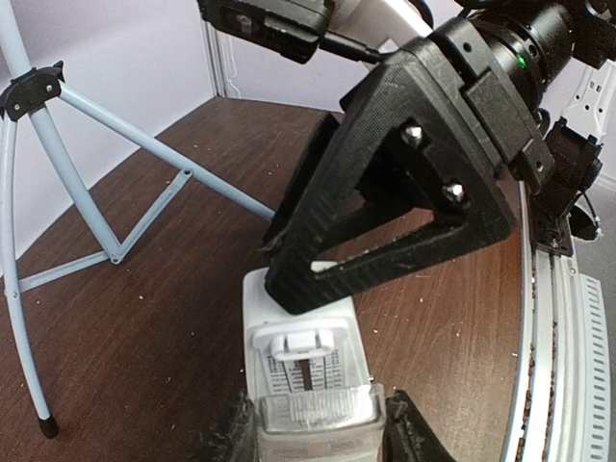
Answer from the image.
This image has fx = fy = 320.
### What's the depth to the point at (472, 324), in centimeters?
Its depth is about 30.9 centimeters.

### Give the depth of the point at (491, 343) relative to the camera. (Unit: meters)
0.292 meters.

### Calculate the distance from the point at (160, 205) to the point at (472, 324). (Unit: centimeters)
roughly 34.5 centimeters

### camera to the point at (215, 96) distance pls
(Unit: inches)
Depth: 29.2 inches.

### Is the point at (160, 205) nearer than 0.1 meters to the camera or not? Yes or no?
no

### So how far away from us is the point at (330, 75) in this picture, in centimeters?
Looks like 65.7 centimeters.

